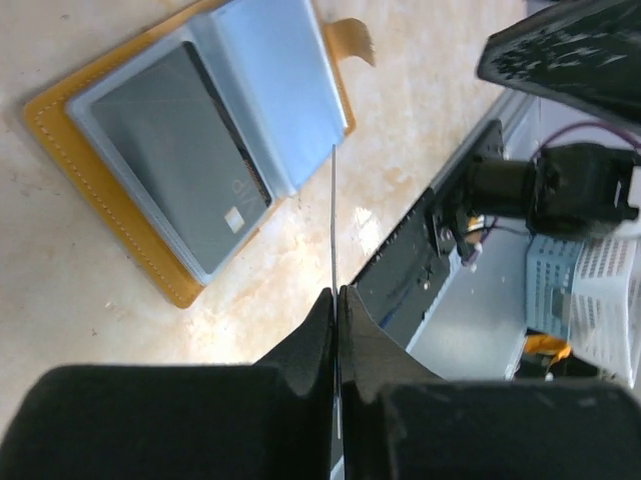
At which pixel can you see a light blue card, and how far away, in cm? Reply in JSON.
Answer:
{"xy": [278, 90], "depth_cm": 21.6}

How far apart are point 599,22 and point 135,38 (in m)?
0.156

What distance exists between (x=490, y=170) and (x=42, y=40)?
39.0 centimetres

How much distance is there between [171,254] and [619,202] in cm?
36.2

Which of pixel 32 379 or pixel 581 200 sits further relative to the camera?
pixel 581 200

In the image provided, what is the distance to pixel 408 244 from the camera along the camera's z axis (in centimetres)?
38.1

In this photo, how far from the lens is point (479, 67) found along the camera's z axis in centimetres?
13.4

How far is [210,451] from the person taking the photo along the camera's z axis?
3.0 cm

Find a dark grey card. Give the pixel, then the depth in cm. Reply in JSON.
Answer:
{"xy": [178, 160], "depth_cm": 18.0}

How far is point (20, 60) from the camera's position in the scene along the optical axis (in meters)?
0.141

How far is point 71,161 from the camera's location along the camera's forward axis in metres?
0.152

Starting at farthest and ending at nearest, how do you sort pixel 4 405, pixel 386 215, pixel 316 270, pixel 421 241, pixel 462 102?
pixel 462 102 > pixel 421 241 > pixel 386 215 > pixel 316 270 > pixel 4 405

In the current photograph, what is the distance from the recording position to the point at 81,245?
16.6 cm

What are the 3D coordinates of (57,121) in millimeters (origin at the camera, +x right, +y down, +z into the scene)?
(-87, -39, 146)

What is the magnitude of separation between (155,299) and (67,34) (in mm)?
107

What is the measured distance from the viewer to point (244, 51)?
0.642 ft

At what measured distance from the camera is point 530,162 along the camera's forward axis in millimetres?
420

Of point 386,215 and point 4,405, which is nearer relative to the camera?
point 4,405

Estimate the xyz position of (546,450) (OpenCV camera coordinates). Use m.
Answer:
(0.016, 0.015, 0.029)
